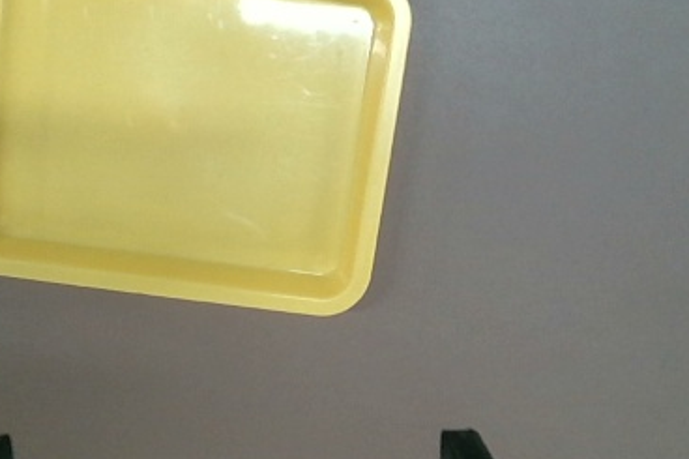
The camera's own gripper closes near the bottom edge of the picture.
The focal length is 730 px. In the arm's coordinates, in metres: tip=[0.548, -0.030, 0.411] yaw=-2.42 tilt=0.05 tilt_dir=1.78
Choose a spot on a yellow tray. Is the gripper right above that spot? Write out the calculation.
Yellow tray: at (161, 143)
Going straight down, the gripper lands at: (270, 171)
Gap right in the image: about -0.085 m
Gap up in the image: about 0.023 m
Image right, in the arm's axes = (cos(yaw), sin(yaw)) = (cos(-2.42), sin(-2.42)) = (-0.751, -0.661)
Image up, in the arm's axes = (-sin(yaw), cos(yaw)) = (0.661, -0.751)
Move = gap right * image right + gap up * image up = -0.085 * (-0.751, -0.661) + 0.023 * (0.661, -0.751) = (0.079, 0.039) m
Goal = tip + move = (0.548, -0.030) + (0.079, 0.039) = (0.627, 0.009) m
Distance to move = sqrt(0.079^2 + 0.039^2) = 0.088 m
Lined up (within 0.02 m)? 0.088 >= 0.02, so no
